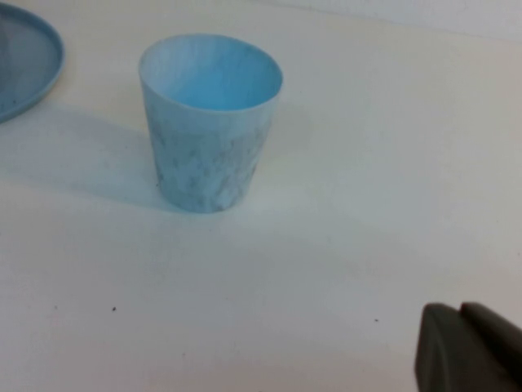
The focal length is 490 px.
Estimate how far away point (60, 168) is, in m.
0.305
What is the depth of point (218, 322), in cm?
25.4
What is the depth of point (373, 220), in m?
0.316
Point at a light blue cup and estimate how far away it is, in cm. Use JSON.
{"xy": [210, 120], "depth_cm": 23.6}
